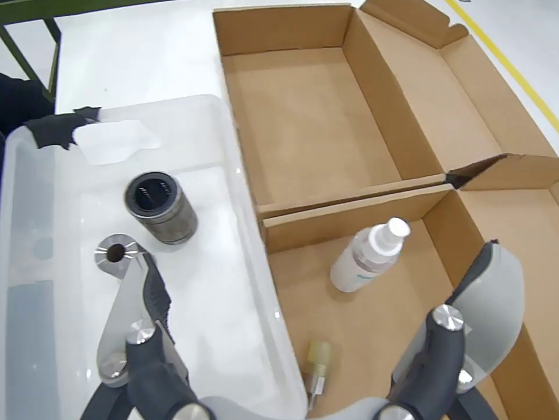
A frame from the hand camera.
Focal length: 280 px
What's your best estimate of how long the black cylindrical bearing is (centimeters)? A rough figure will do. Return JSON. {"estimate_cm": 8}
For a two-finger grasp, how wide is the black cylindrical bearing (centimeters)? A rough figure will do. Return JSON. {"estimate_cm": 5}
If you measured straight from the black cylindrical bearing at (154, 198) to the bottle at (374, 249) with a ruler, what would you get (centimeters)? A rough figure will do. Return JSON. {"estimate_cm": 23}
